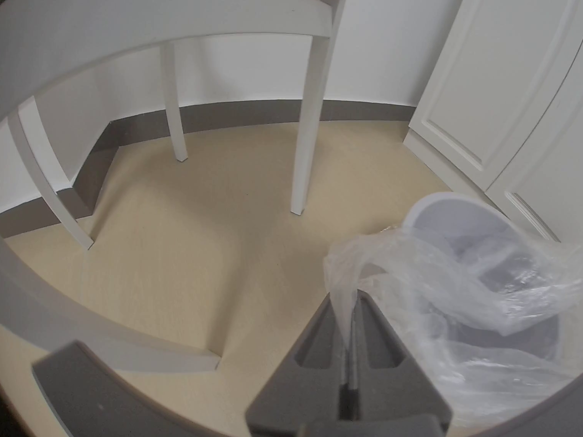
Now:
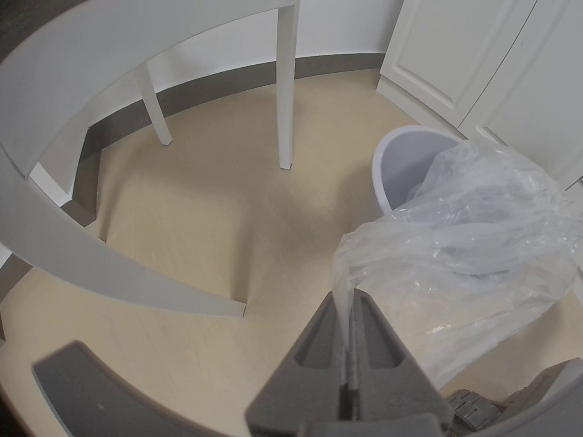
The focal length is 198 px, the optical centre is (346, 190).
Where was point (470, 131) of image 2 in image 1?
[499, 197]
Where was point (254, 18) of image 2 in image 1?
[291, 53]
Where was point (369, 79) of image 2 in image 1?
[397, 131]
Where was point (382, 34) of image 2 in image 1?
[415, 87]
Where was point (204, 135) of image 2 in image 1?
[219, 160]
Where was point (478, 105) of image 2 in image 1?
[509, 169]
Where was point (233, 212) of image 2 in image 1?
[229, 251]
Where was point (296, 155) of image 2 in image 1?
[310, 200]
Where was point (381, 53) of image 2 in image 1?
[412, 106]
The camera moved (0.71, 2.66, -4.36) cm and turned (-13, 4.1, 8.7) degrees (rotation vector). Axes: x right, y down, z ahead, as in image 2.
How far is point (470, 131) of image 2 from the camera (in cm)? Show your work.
Same point in image 1: (499, 197)
Lens distortion: too large to triangulate
Depth by eye ~ 58.5 cm
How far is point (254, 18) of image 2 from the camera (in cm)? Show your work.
Same point in image 1: (291, 53)
Lens distortion: too large to triangulate
Depth by eye ~ 46.0 cm
